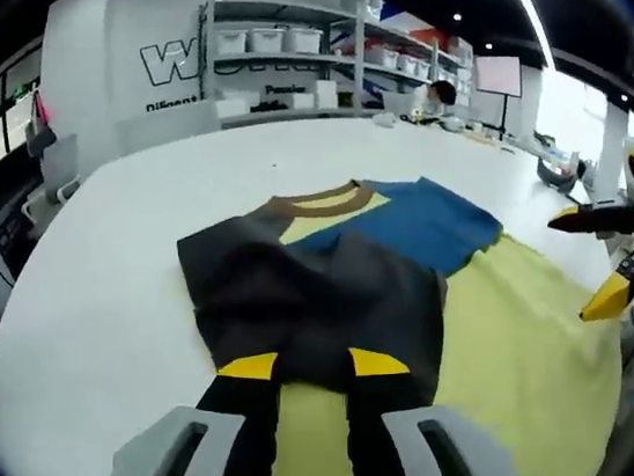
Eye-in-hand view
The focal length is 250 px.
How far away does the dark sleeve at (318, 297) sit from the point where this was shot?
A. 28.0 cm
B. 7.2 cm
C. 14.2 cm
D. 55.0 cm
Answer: C. 14.2 cm
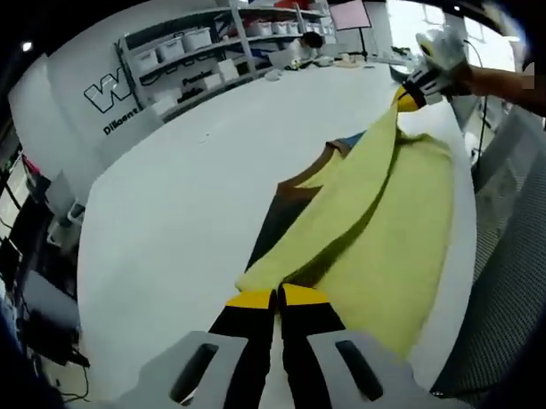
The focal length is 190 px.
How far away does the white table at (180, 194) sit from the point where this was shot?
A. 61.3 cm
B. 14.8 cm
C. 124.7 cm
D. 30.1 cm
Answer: D. 30.1 cm
